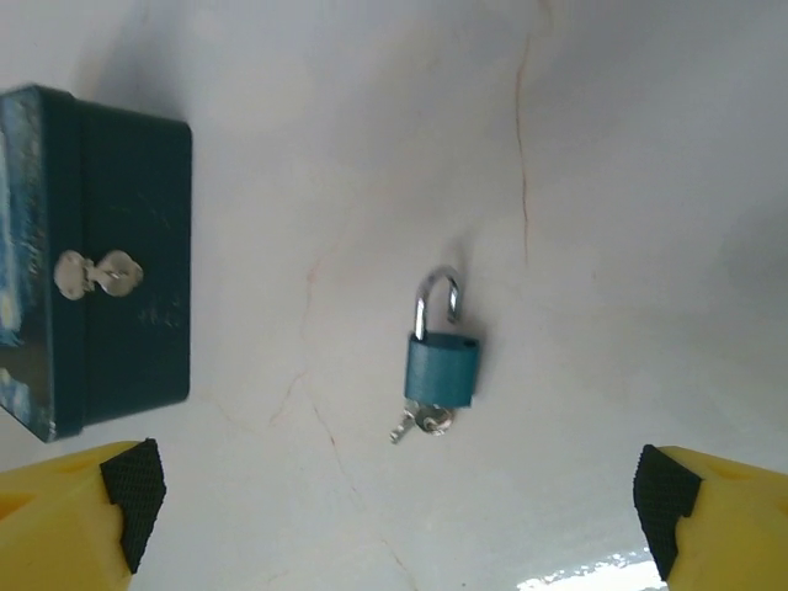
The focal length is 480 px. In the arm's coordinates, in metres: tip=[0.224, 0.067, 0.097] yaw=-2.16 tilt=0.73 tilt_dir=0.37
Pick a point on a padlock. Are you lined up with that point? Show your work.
Padlock: pixel (442, 366)
Spot straight below the gripper: (543, 383)
Gap right in the image ≈ -0.029 m
Gap up in the image ≈ 0.005 m
Image right, in the arm's axes = (cos(yaw), sin(yaw)) = (cos(-2.16), sin(-2.16)) = (-0.556, -0.831)
Image up, in the arm's axes = (-sin(yaw), cos(yaw)) = (0.831, -0.556)
Move = gap right × image right + gap up × image up = -0.029 × (-0.556, -0.831) + 0.005 × (0.831, -0.556) = (0.020, 0.021) m
Goal = tip + move = (0.224, 0.067) + (0.020, 0.021) = (0.244, 0.088) m
Length of the move = √(0.020² + 0.021²) = 0.029 m
Lined up (within 0.02 m)? 0.029 ≥ 0.02, so no
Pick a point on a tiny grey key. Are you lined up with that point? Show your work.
Tiny grey key: pixel (426, 421)
Spot straight below the gripper: (543, 383)
Gap right in the image ≈ -0.042 m
Gap up in the image ≈ -0.021 m
Image right, in the arm's axes = (cos(yaw), sin(yaw)) = (cos(-2.16), sin(-2.16)) = (-0.556, -0.831)
Image up, in the arm's axes = (-sin(yaw), cos(yaw)) = (0.831, -0.556)
Move = gap right × image right + gap up × image up = -0.042 × (-0.556, -0.831) + (-0.021) × (0.831, -0.556) = (0.006, 0.047) m
Goal = tip + move = (0.224, 0.067) + (0.006, 0.047) = (0.230, 0.114) m
Length of the move = √(0.006² + 0.047²) = 0.047 m
Lined up (within 0.02 m)? 0.047 ≥ 0.02, so no
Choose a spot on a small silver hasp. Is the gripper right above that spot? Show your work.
Small silver hasp: pixel (100, 275)
Spot straight below the gripper: (543, 383)
Gap right in the image ≈ -0.206 m
Gap up in the image ≈ 0.032 m
Image right, in the arm's axes = (cos(yaw), sin(yaw)) = (cos(-2.16), sin(-2.16)) = (-0.556, -0.831)
Image up, in the arm's axes = (-sin(yaw), cos(yaw)) = (0.831, -0.556)
Move = gap right × image right + gap up × image up = -0.206 × (-0.556, -0.831) + 0.032 × (0.831, -0.556) = (0.141, 0.153) m
Goal = tip + move = (0.224, 0.067) + (0.141, 0.153) = (0.365, 0.220) m
Length of the move = √(0.141² + 0.153²) = 0.208 m
Lined up (within 0.02 m)? 0.208 ≥ 0.02, so no
